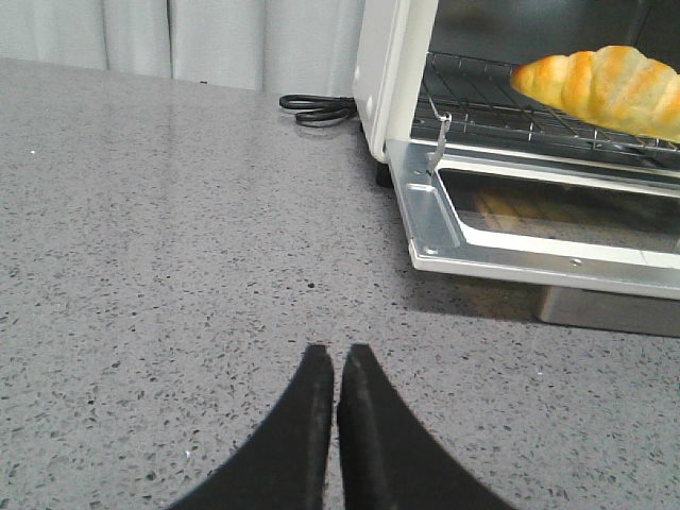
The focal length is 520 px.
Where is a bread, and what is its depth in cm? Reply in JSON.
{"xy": [612, 87], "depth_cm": 33.9}
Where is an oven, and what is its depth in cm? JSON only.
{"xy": [384, 75], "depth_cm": 36.2}
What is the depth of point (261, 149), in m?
0.452
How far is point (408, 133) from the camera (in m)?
0.378
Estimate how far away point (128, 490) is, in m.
0.163
